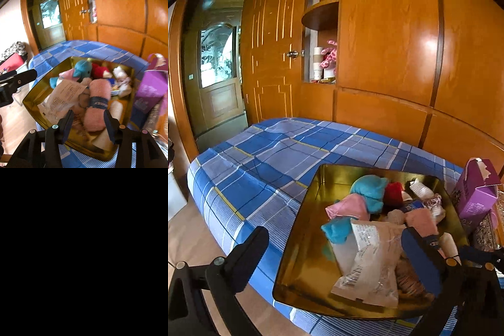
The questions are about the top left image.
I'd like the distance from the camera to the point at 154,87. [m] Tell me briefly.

0.113m, roughly.

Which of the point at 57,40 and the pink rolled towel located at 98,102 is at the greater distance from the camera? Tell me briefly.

Farther: the point at 57,40

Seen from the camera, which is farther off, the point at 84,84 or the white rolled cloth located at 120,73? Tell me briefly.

I'd go with the white rolled cloth located at 120,73.

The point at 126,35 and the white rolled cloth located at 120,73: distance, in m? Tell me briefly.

~0.353m

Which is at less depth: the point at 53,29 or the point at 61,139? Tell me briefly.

The point at 61,139, it seems.

